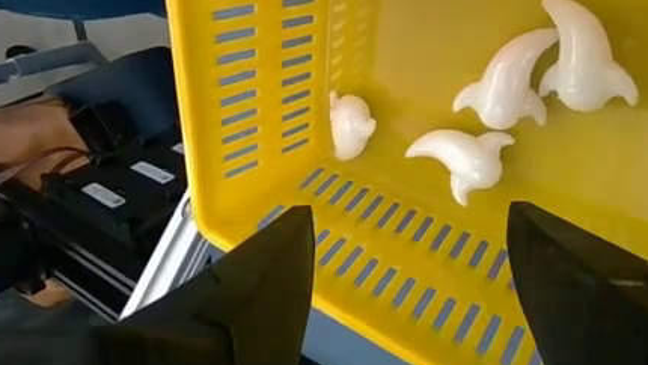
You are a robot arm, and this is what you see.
Operator: Please tell me the depth of the spot at (415, 242) as seen from the camera. Answer in inches. Number only.
Robot: 7
Operator: which one closer to camera, the spot at (320, 219) or the spot at (158, 285)?
Robot: spot at (320, 219)
Operator: From where this photo was taken, how far away is the spot at (91, 98)? Answer in inches. Number only.
Robot: 35
Operator: What distance separates the spot at (397, 174) from the camera? Answer in inches. Number only.
Robot: 7
Operator: how far apart the spot at (83, 95) and the spot at (320, 219)
Answer in inches. Number only.
Robot: 34
Operator: Could you check if the spot at (83, 95) is closer to the camera than 20 inches? True or false?
Robot: false
